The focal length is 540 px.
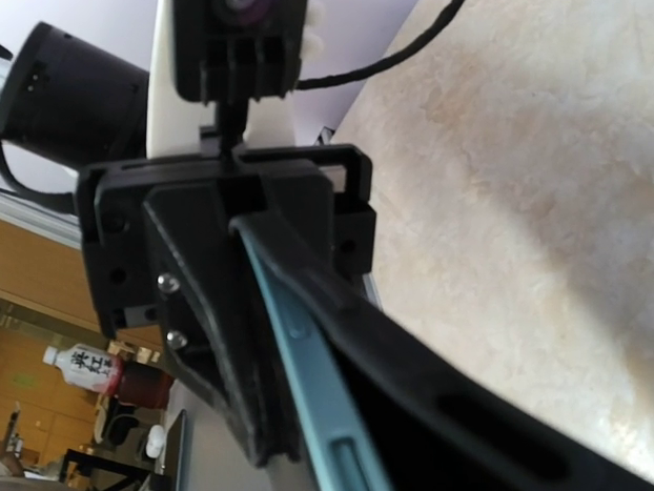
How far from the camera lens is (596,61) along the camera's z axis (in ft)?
0.94

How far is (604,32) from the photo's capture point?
288mm

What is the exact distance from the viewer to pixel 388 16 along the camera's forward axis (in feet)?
1.97

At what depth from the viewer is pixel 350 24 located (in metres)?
0.61

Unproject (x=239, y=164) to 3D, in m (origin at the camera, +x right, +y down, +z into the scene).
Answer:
(-0.028, -0.026, 0.169)

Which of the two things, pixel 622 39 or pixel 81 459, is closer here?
pixel 622 39

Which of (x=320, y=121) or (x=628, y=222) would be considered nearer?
(x=628, y=222)

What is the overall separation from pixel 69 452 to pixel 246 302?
328.6 cm

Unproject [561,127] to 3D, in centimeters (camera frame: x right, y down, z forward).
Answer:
(13.8, -6.9, 29.7)

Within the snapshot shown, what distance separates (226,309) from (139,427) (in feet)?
11.00

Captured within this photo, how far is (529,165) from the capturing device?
312mm

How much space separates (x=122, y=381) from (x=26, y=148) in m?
0.75

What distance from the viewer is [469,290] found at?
31.9 centimetres

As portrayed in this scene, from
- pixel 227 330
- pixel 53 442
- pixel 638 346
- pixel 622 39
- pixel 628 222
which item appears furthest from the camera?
pixel 53 442

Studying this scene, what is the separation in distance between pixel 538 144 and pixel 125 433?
315.6 cm

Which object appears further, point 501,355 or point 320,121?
point 320,121

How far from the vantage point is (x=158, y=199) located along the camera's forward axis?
5.73 inches

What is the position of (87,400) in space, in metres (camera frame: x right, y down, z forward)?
(-2.357, 1.523, 4.908)

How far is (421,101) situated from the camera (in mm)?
475

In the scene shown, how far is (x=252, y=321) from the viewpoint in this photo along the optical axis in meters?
0.13

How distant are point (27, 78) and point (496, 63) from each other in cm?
32.0

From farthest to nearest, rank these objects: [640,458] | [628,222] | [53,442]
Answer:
1. [53,442]
2. [628,222]
3. [640,458]

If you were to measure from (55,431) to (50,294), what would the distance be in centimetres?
424.6
